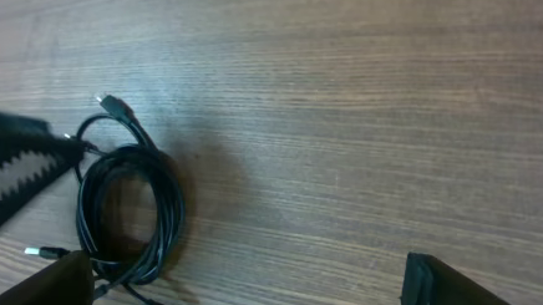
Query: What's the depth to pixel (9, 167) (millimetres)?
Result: 230 mm
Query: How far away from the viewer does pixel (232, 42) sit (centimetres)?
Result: 30.6 cm
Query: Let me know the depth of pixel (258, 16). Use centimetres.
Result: 30.1 cm
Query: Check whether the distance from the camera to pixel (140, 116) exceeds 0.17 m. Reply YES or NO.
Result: YES
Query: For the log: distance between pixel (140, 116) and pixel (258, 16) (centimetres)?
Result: 12.4 cm
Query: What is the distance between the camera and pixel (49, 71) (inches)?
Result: 14.7 in
